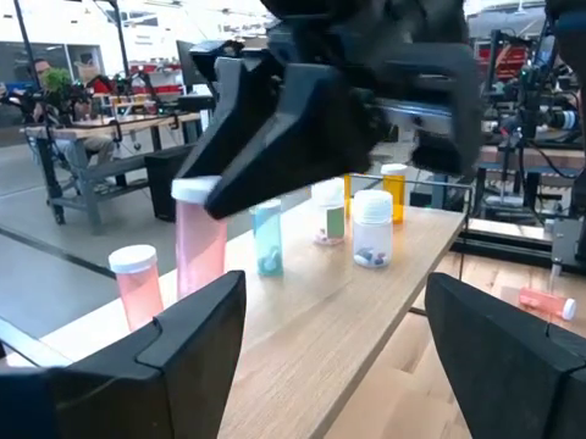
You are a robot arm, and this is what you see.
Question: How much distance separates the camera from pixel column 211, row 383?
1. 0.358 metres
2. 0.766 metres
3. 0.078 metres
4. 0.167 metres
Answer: 3.

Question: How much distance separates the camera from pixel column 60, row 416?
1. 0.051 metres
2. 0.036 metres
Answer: 2.

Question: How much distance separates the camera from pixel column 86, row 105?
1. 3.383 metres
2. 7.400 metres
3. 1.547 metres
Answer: 1.

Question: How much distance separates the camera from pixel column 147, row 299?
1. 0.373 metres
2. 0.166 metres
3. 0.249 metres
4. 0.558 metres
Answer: 3.

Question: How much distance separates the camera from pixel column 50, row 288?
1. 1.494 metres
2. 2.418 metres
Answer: 2.

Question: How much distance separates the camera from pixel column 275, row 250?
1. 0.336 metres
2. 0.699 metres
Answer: 1.

